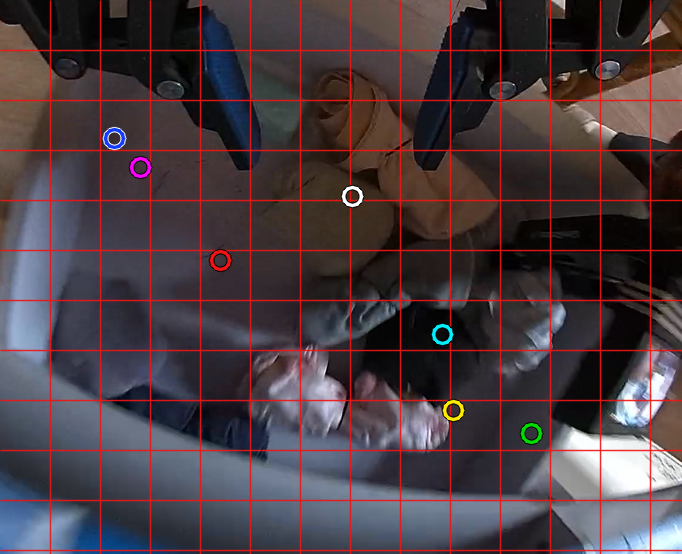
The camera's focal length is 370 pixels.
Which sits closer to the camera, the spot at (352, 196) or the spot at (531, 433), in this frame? The spot at (352, 196) sits closer.
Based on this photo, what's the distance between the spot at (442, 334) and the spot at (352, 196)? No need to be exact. I'd say 13 centimeters.
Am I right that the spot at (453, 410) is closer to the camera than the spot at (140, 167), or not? No.
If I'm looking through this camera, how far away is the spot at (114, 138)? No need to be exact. That's 24 centimeters.
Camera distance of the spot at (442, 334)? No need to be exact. Its depth is about 28 centimeters.
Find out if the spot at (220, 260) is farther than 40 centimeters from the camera No.
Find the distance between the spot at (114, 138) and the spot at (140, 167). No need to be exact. Best guess: 4 centimeters.
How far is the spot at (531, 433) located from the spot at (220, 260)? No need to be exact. Straight line: 32 centimeters.
